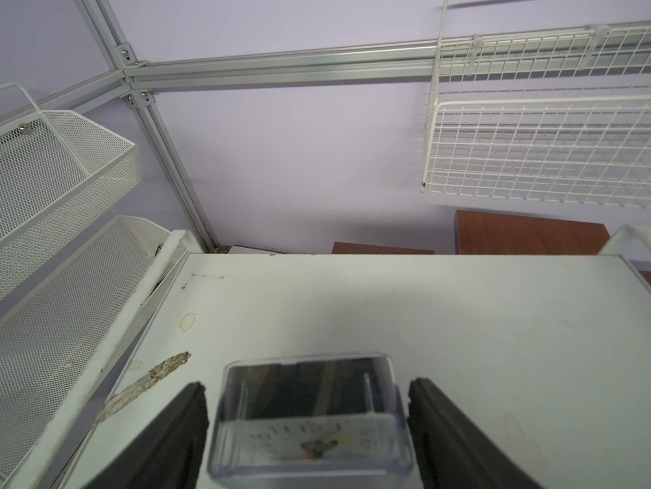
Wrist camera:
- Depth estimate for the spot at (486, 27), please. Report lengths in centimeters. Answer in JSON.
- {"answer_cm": 30.5}
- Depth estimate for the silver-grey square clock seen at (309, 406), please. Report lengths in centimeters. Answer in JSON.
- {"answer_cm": 8.3}
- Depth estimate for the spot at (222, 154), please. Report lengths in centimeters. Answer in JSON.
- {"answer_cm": 51.8}
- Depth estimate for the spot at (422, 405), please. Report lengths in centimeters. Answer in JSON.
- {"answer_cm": 8.2}
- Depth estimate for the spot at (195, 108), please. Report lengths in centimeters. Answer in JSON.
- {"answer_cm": 46.6}
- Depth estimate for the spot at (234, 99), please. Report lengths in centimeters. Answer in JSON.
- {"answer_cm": 43.7}
